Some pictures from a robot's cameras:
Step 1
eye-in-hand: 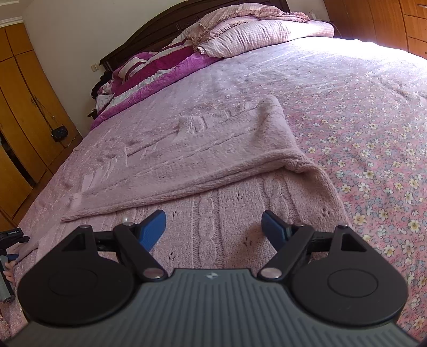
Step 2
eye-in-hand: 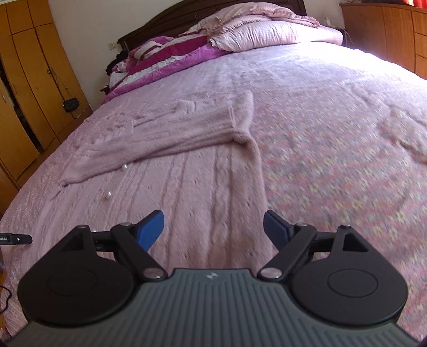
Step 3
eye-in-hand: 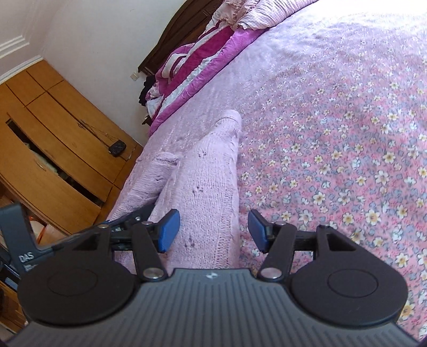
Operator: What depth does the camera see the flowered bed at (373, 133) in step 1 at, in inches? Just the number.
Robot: 7.0
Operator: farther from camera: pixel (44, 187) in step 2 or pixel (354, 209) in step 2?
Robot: pixel (44, 187) in step 2
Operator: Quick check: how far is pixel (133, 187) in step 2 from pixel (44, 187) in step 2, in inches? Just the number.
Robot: 14.9
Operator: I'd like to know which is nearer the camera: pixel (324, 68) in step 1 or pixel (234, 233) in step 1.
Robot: pixel (234, 233) in step 1
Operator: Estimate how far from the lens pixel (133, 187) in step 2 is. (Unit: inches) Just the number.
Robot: 10.9
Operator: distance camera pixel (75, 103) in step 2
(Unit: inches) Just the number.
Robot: 80.4
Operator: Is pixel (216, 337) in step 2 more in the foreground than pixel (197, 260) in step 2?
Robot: yes
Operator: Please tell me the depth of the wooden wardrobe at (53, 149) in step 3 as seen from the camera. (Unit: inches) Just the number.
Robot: 62.2
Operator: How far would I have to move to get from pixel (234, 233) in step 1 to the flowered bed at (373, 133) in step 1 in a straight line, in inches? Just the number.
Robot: 7.7
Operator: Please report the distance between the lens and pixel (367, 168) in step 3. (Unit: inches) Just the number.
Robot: 4.6
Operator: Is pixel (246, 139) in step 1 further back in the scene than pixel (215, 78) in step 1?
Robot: no
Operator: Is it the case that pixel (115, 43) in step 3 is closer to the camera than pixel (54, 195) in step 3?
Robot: no
